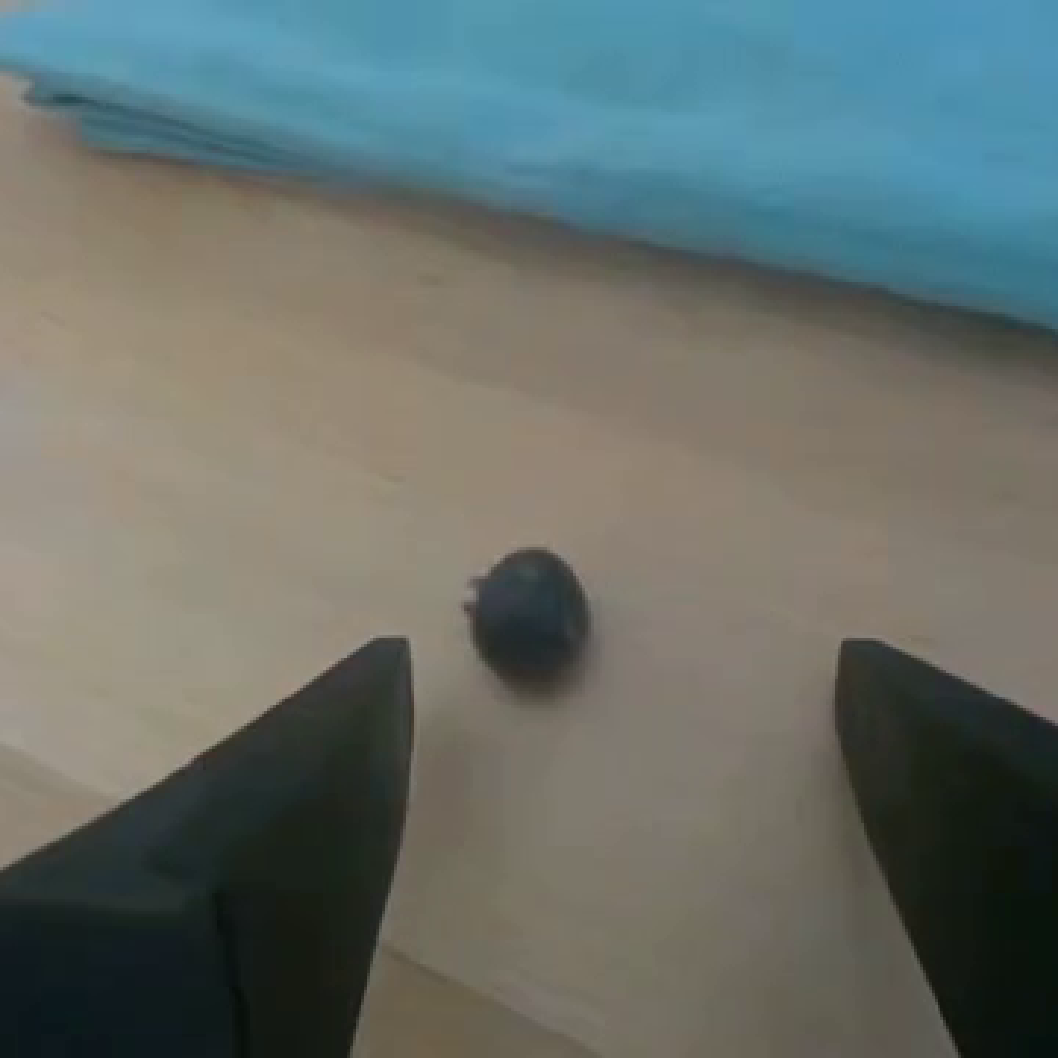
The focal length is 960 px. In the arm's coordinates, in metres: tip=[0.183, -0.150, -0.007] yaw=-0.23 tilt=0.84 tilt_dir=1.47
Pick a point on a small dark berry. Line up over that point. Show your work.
Small dark berry: at (533, 612)
Going straight down, the gripper lands at: (652, 716)
Offset right in the picture ≈ -0.014 m
Offset up in the picture ≈ 0.010 m
Picture right, in the arm's axes = (cos(yaw), sin(yaw)) = (cos(-0.23), sin(-0.23)) = (0.974, -0.228)
Picture up, in the arm's axes = (-sin(yaw), cos(yaw)) = (0.228, 0.974)
Move = offset right × picture right + offset up × picture up = -0.014 × (0.974, -0.228) + 0.010 × (0.228, 0.974) = (-0.011, 0.013) m
Target = tip + move = (0.183, -0.150) + (-0.011, 0.013) = (0.172, -0.137) m
Distance to move = √((-0.011)² + 0.013²) = 0.017 m
Lined up already (within 0.02 m)? 0.017 < 0.02, so yes
